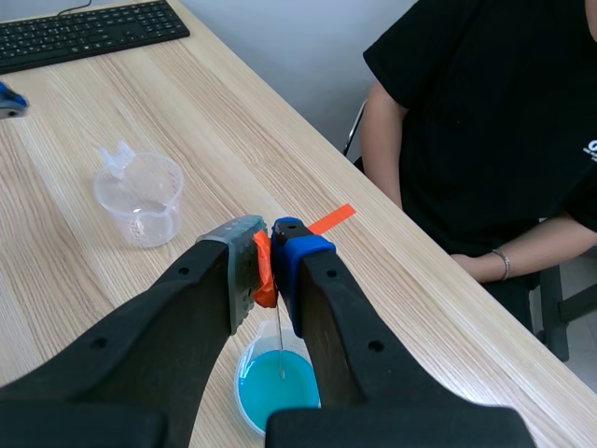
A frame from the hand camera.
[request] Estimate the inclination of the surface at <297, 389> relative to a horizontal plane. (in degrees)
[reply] 15
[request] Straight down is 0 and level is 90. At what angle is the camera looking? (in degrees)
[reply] 35
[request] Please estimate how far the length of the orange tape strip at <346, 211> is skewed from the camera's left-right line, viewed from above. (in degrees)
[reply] 38
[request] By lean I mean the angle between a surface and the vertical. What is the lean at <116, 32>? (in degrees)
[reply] 85
